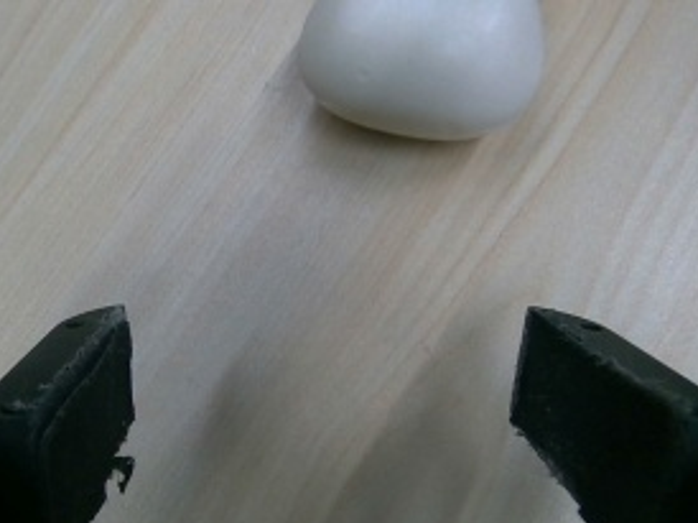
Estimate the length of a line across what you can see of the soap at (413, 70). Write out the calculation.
Physical span ≈ 4.9 cm
Edges: (301, 70), (541, 70)
Span in pixels = 541 - 301 = 240 px
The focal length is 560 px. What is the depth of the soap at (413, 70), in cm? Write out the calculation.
Distance from the camera = focal length × physical span / span in pixels = 560 × 4.9 / 240 = 11.4 cm
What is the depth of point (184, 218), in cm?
13.8
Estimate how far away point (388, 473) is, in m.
0.12
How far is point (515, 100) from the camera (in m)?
0.11
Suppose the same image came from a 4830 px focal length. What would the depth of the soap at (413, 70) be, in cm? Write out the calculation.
Distance from the camera = focal length × physical span / span in pixels = 4830 × 4.9 / 240 = 98.6 cm
